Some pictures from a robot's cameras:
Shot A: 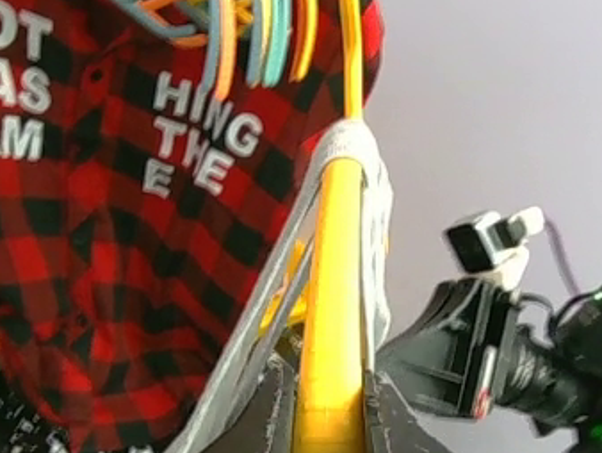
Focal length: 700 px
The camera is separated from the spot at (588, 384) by 49.9 centimetres.
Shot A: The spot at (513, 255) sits 51.2 centimetres from the camera.
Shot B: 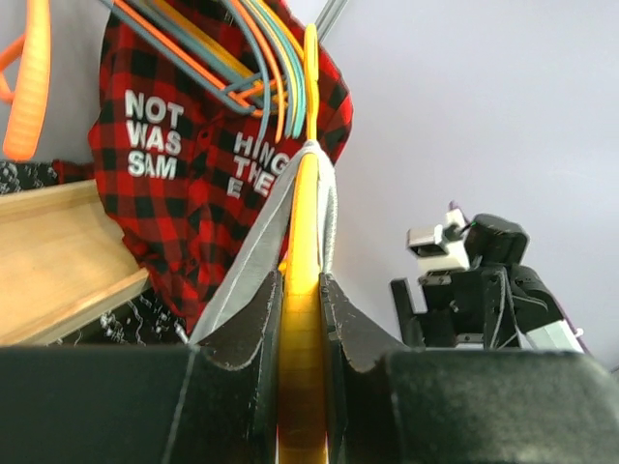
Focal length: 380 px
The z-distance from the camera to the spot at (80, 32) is 64.7 centimetres.
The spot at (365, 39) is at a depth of 92.7 centimetres.
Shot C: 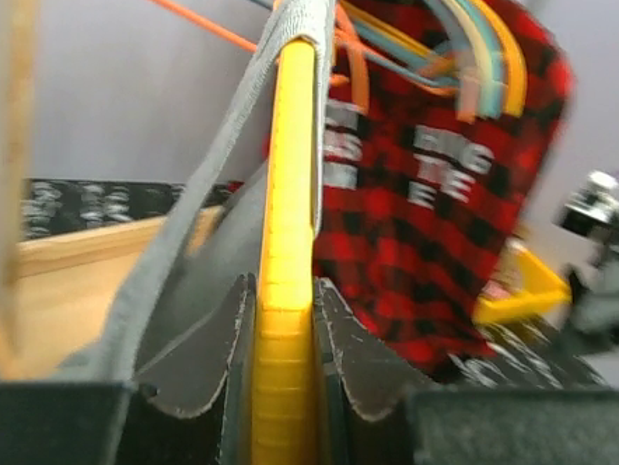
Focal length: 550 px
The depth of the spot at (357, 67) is 75.9 centimetres.
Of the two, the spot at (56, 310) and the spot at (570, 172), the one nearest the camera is the spot at (56, 310).
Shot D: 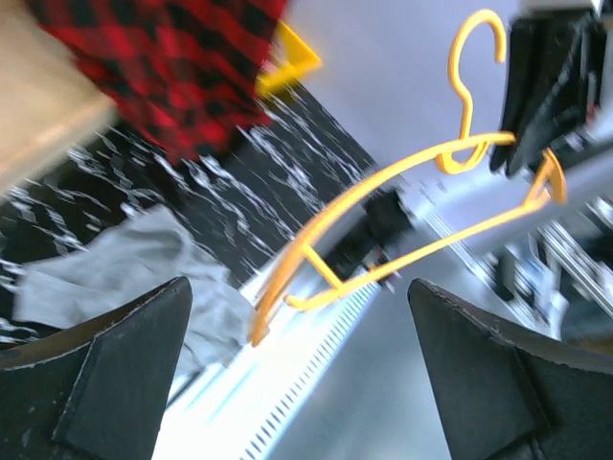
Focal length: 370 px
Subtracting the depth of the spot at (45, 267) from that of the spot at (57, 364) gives -36.2 centimetres.
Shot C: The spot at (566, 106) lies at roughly 64.8 centimetres from the camera.
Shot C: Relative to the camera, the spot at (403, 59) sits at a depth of 66.4 centimetres.
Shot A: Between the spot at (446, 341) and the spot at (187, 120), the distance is 31.6 centimetres.
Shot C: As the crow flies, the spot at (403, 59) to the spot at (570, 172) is 53.2 centimetres.
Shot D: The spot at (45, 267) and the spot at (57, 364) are 44.6 centimetres apart.
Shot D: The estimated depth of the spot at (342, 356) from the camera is 59.3 centimetres.
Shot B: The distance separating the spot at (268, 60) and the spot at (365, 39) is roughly 58.2 centimetres.
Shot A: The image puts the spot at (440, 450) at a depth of 9.7 centimetres.
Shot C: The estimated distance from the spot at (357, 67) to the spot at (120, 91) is 38.1 centimetres.
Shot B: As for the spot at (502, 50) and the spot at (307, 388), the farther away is the spot at (502, 50).
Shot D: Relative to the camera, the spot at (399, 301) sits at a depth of 71.9 centimetres.
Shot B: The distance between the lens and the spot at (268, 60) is 45.0 centimetres.
